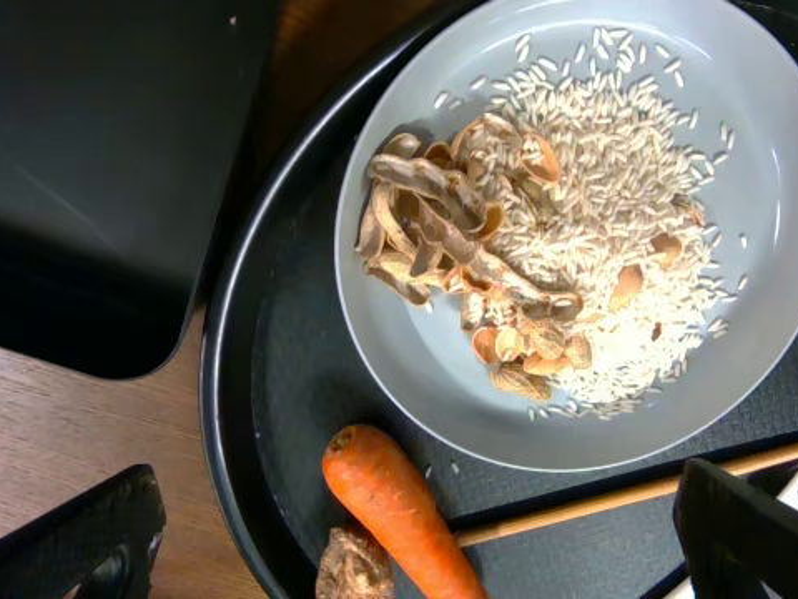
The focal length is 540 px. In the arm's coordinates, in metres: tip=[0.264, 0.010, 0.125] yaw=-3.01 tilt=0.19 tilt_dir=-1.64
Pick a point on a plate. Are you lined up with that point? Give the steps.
Plate: pixel (755, 152)
Spot straight below the gripper: (409, 302)
Gap right in the picture ~ 0.133 m
Gap up in the picture ~ 0.060 m
Picture right, in the arm's axes = (cos(yaw), sin(yaw)) = (cos(-3.01), sin(-3.01)) = (-0.991, -0.131)
Picture up, in the arm's axes = (-sin(yaw), cos(yaw)) = (0.131, -0.991)
Move = gap right * picture right + gap up * picture up = 0.133 * (-0.991, -0.131) + 0.060 * (0.131, -0.991) = (-0.124, -0.077) m
New position = tip + move = (0.264, 0.010) + (-0.124, -0.077) = (0.140, -0.067) m
Length of the move = sqrt((-0.124)**2 + (-0.077)**2) = 0.146 m
Lined up (within 0.02 m)? 0.146 >= 0.02, so no
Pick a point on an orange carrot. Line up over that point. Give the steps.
Orange carrot: pixel (398, 519)
Spot straight below the gripper: (409, 302)
Gap right in the picture ~ -0.004 m
Gap up in the picture ~ -0.088 m
Picture right, in the arm's axes = (cos(yaw), sin(yaw)) = (cos(-3.01), sin(-3.01)) = (-0.991, -0.131)
Picture up, in the arm's axes = (-sin(yaw), cos(yaw)) = (0.131, -0.991)
Move = gap right * picture right + gap up * picture up = -0.004 * (-0.991, -0.131) + (-0.088) * (0.131, -0.991) = (-0.008, 0.088) m
New position = tip + move = (0.264, 0.010) + (-0.008, 0.088) = (0.256, 0.098) m
Length of the move = sqrt((-0.008)**2 + 0.088**2) = 0.088 m
Lined up before moving (within 0.02 m)? 0.088 >= 0.02, so no
